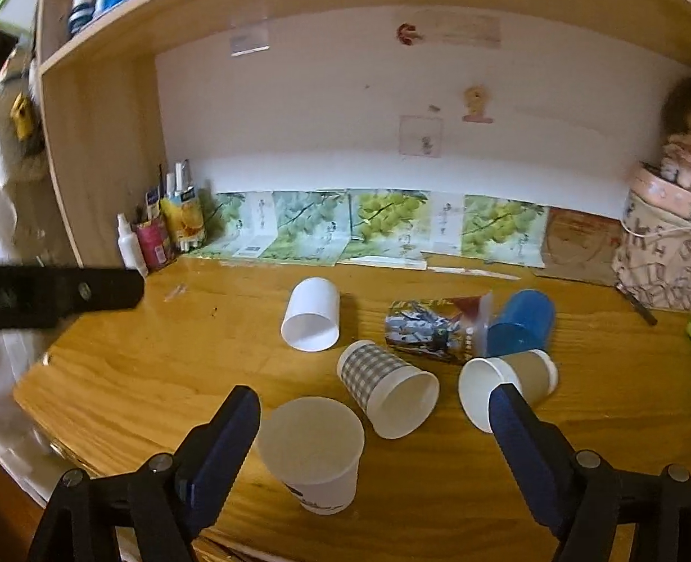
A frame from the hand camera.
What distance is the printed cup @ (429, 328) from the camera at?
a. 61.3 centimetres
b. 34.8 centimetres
b
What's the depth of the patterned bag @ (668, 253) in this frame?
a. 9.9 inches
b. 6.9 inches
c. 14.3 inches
c
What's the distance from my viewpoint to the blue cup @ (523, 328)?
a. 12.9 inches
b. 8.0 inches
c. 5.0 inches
a
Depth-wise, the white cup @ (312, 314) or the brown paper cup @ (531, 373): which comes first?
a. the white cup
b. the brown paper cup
b
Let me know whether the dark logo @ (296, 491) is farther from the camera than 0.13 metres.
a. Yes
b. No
a
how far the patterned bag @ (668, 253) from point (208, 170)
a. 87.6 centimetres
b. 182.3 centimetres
a
